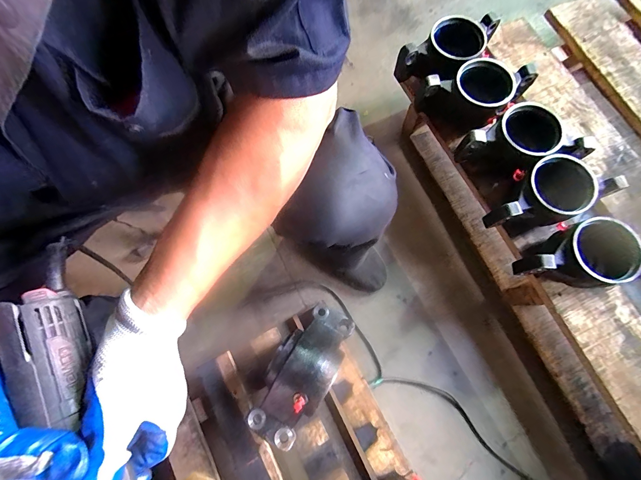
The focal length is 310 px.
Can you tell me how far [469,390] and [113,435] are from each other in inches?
26.43

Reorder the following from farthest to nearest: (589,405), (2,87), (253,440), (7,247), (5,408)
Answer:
(589,405)
(253,440)
(7,247)
(5,408)
(2,87)

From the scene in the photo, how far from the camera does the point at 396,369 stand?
2.193ft

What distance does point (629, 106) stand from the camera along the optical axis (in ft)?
2.391

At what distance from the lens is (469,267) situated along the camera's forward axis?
0.728 meters

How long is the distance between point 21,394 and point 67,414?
0.124ft

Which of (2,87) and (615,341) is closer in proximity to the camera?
(2,87)

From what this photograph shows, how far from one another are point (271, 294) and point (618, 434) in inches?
29.97

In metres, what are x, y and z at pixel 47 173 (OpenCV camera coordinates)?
(-0.245, -0.060, 0.276)

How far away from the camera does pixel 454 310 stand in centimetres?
72.0

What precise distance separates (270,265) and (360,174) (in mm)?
498

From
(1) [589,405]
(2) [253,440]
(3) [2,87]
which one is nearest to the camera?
(3) [2,87]

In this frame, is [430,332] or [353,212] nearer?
[353,212]

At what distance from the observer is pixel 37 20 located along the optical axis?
144 mm

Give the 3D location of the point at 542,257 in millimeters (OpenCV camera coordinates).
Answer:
(377, 29, 523)

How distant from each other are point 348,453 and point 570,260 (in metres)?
0.557

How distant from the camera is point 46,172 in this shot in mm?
276

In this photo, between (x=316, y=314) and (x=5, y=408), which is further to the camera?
(x=316, y=314)

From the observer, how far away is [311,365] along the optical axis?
46.8 centimetres

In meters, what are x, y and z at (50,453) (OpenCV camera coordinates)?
(-0.177, 0.140, 0.202)

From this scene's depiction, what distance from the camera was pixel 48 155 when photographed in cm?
25.8

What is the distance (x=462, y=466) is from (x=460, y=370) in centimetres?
17.9

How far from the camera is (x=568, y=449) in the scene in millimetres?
642
